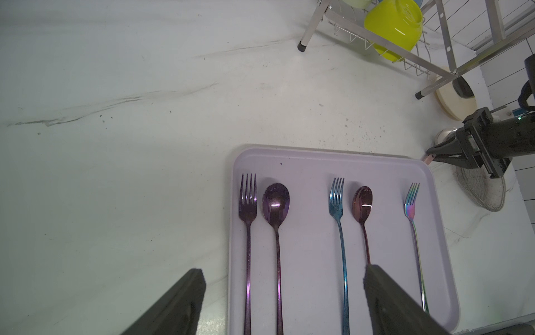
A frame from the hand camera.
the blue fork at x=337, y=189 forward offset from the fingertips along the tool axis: 19.2 cm
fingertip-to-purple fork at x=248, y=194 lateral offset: 3.0 cm left
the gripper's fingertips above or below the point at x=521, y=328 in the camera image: Above
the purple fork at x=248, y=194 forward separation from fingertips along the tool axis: 14.7 cm
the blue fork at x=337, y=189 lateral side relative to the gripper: Right
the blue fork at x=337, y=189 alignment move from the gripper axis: 10.7 cm right; 7.9 cm down
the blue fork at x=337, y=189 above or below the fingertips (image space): Above
